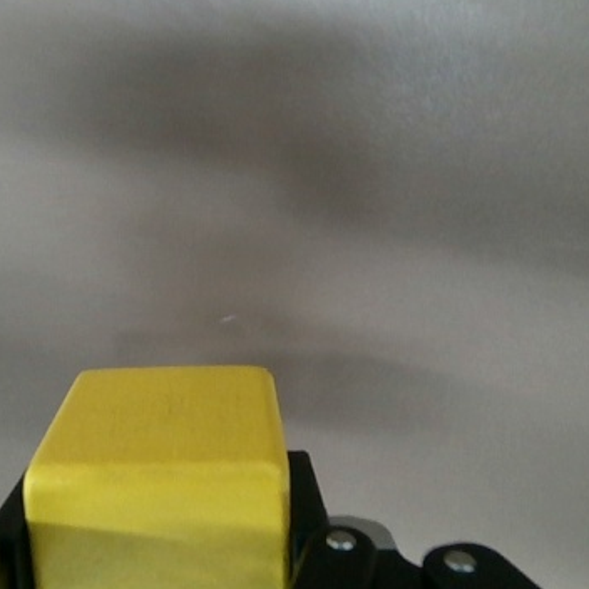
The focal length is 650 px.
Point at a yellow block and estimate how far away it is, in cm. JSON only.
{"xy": [154, 486], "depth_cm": 11.9}
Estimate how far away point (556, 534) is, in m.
0.20
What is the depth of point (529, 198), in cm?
17.4
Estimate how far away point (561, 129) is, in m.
0.17
